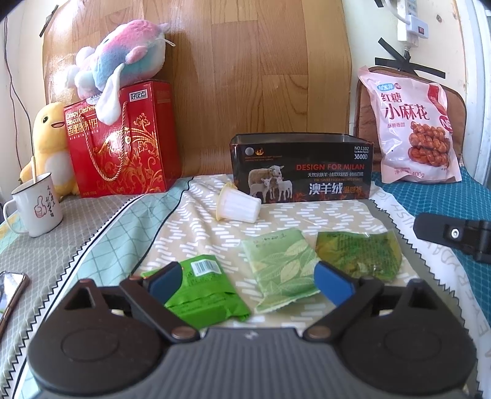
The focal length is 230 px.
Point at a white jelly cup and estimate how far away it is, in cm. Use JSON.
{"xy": [238, 207], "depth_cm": 25.5}
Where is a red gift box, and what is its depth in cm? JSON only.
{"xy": [122, 141], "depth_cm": 33.3}
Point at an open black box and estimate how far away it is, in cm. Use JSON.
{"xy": [302, 169], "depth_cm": 29.2}
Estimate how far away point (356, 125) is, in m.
0.421
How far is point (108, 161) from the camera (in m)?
0.349
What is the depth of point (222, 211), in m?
0.257
